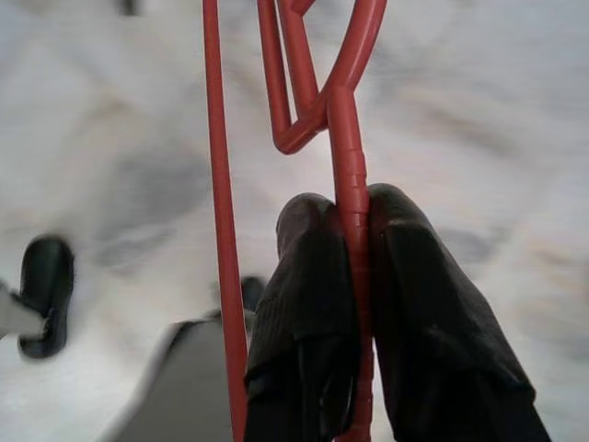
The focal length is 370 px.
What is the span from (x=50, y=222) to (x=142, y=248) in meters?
0.153

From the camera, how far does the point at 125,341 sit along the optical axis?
0.599 metres

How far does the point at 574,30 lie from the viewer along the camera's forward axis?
0.887 metres

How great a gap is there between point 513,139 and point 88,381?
0.981m

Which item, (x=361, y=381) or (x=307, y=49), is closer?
(x=361, y=381)

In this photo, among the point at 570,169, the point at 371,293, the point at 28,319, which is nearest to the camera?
the point at 371,293

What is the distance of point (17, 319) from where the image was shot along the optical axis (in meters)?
0.505

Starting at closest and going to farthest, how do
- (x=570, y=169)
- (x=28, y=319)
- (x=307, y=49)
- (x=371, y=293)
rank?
(x=371, y=293)
(x=307, y=49)
(x=28, y=319)
(x=570, y=169)

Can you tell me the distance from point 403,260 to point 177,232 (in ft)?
1.912

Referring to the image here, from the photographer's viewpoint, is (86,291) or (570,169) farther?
(570,169)

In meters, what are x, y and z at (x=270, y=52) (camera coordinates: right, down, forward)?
(-0.009, -0.062, 0.140)

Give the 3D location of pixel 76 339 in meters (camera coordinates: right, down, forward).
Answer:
(-0.349, 0.197, 0.594)

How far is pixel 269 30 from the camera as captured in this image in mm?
143

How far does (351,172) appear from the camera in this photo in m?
0.082

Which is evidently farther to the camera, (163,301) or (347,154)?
(163,301)

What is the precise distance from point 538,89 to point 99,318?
1.048 m

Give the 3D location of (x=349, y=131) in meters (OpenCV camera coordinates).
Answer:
(0.013, -0.020, 0.084)

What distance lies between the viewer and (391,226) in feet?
0.233

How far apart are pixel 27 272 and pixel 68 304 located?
7.9 centimetres

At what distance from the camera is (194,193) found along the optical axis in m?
0.609

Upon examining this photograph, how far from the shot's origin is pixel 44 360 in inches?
23.10

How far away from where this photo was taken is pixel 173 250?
606 mm

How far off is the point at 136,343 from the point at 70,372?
113mm
